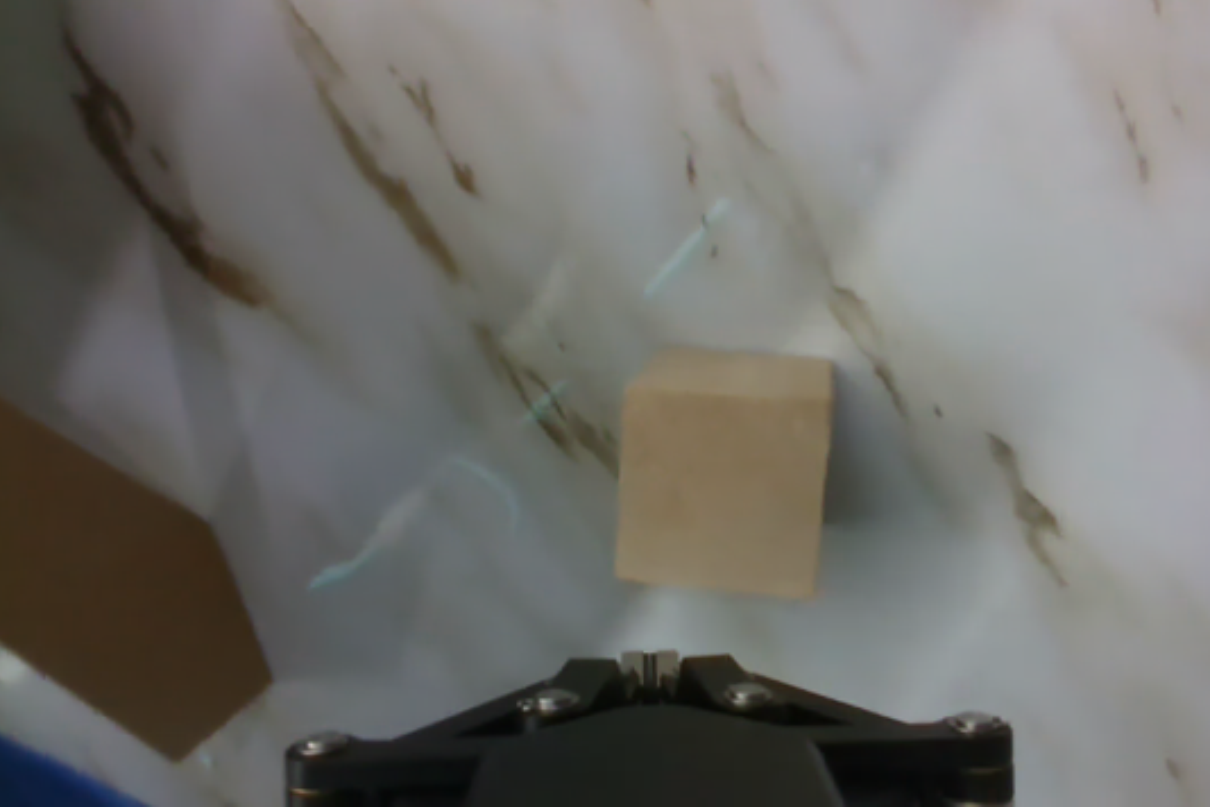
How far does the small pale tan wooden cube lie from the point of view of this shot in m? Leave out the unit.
0.28
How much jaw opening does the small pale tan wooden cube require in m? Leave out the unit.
0.06
